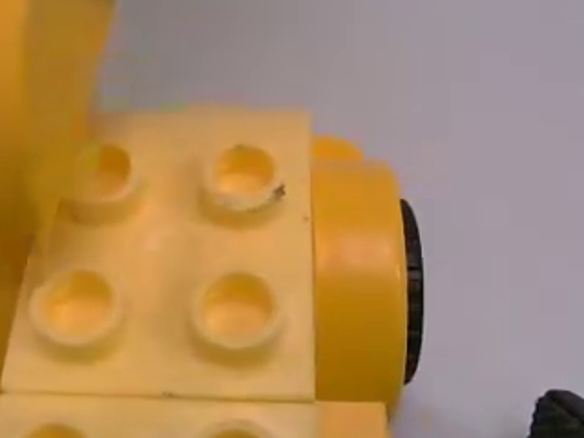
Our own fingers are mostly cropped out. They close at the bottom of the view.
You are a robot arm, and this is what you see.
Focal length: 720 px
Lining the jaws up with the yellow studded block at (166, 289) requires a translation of 0.7 cm left and 2.9 cm up.
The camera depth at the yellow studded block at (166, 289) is 7.5 cm.
